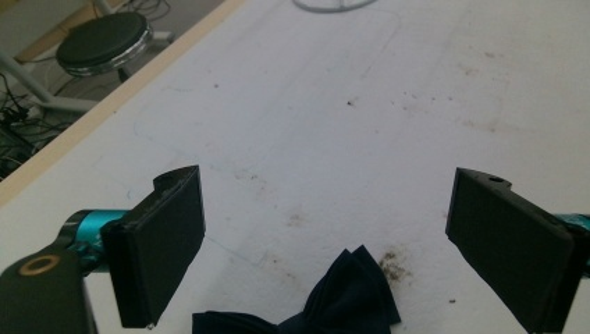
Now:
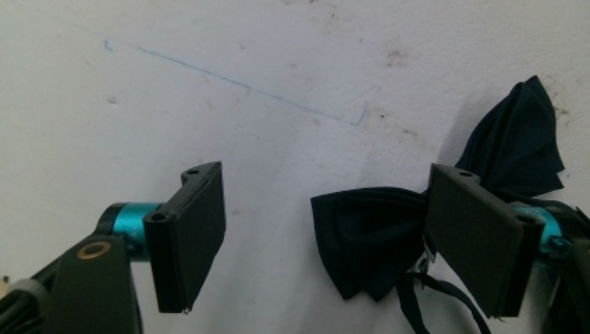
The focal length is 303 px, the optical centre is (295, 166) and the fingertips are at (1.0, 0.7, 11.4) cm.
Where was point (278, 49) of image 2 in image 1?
[223, 207]
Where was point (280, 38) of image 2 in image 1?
[226, 200]
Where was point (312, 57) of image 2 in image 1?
[241, 214]
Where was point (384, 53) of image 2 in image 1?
[288, 216]
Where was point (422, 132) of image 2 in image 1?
[299, 277]
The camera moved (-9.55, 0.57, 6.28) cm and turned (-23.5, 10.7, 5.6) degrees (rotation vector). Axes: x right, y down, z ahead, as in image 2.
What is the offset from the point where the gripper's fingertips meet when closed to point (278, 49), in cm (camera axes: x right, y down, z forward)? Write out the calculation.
Same point in image 1: (223, 207)
Lens distortion: small
Without the rotation = (223, 207) rotated by (23.5, -10.7, -5.6) degrees = (155, 89)
Shift in x = 155 − 278 = -123 px
Pixels from centre = 155 − 295 = -140 px
Depth = (focal length × move right − pixels from centre × move ahead) / shift = (303 × (-9.55) − (-140) × 6.28) / (-123) = (-2893.65 − (-879.2)) / (-123) = -2014.45 / (-123) = 16.4 cm
Right of the camera = (x − centre x) × depth / focal length = (278 − 295) × 16.4 / 303 = -0.9 cm
Down from the camera = (y − centre y) × depth / focal length = (49 − 166) × 16.4 / 303 = -6.3 cm
From the fingertips = (right, down, depth) − fingertips = (-0.9, -6.3, 16.4) − (1.0, 0.7, 11.4) = (-1.9, -7.0, 5.0) cm
Between the fingers? no
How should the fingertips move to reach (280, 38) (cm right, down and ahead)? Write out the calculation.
Same point in image 1: (226, 200)
Lens distortion: small
Without the rotation = (226, 200) rotated by (23.5, -10.7, -5.6) degrees = (156, 81)
Shift in x = 156 − 280 = -124 px
Pixels from centre = 156 − 295 = -139 px
Depth = (focal length × move right − pixels from centre × move ahead) / shift = (303 × (-9.55) − (-139) × 6.28) / (-124) = (-2893.65 − (-872.92)) / (-124) = -2020.73 / (-124) = 16.3 cm
Right of the camera = (x − centre x) × depth / focal length = (280 − 295) × 16.3 / 303 = -0.8 cm
Down from the camera = (y − centre y) × depth / focal length = (38 − 166) × 16.3 / 303 = -6.9 cm
From the fingertips = (right, down, depth) − fingertips = (-0.8, -6.9, 16.3) − (1.0, 0.7, 11.4) = (-1.8, -7.6, 4.9) cm
Between the fingers? no
